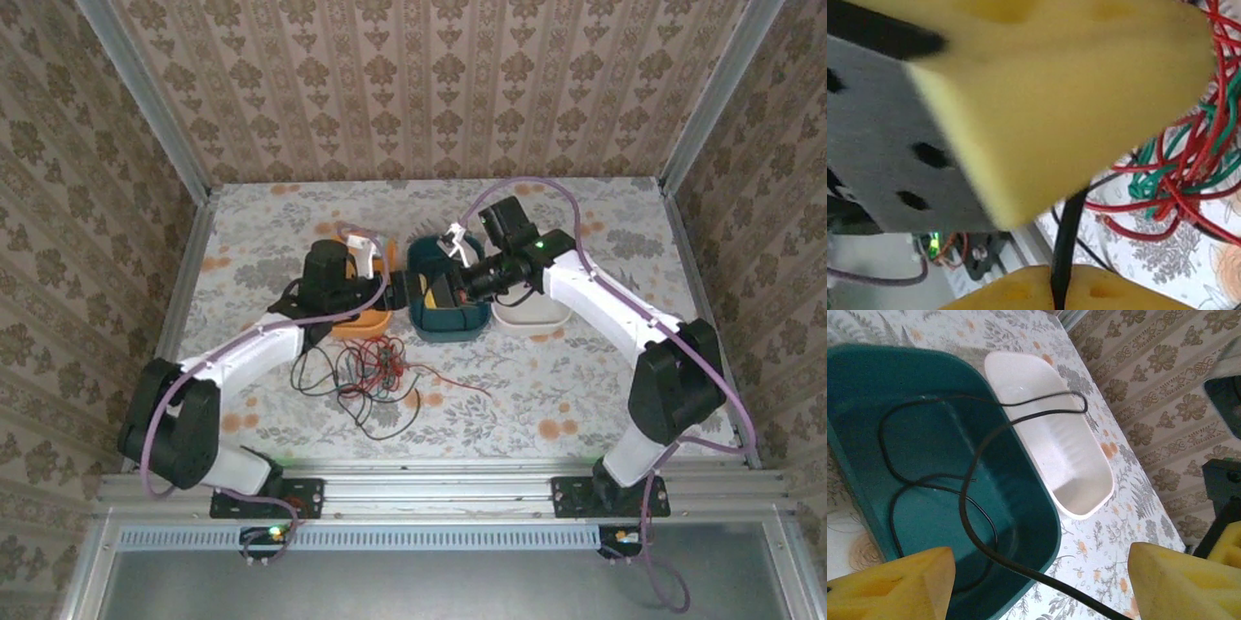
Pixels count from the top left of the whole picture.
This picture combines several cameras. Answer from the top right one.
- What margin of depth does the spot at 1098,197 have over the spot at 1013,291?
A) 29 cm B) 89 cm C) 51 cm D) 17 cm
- A
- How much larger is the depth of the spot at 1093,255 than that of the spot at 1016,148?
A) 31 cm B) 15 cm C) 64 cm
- A
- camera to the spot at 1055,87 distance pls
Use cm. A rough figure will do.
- 6 cm
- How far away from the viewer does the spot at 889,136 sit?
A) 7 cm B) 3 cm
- A
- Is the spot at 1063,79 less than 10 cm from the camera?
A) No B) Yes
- B
